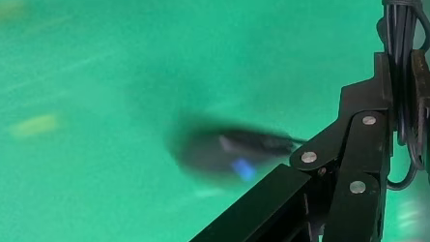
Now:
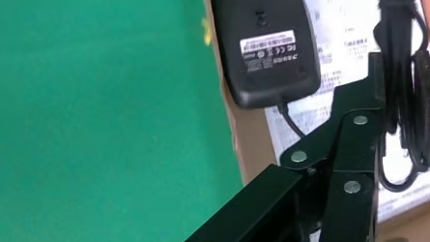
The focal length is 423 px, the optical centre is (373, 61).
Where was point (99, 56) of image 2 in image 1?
out of view
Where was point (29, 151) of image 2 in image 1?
out of view
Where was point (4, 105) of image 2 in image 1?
out of view
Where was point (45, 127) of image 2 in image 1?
out of view
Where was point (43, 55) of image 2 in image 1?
out of view
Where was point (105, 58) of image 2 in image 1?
out of view
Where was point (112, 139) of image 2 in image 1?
out of view
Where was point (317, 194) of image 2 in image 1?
on the gripper
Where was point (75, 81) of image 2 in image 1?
out of view
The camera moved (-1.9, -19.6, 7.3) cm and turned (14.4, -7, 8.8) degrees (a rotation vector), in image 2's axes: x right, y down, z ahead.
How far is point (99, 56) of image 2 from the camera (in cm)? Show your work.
In image 1: out of view, so can't triangulate
Depth by eye ≈ 25.7 cm
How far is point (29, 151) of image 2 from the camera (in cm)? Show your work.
In image 1: out of view, so can't triangulate
Depth by eye ≈ 23.5 cm
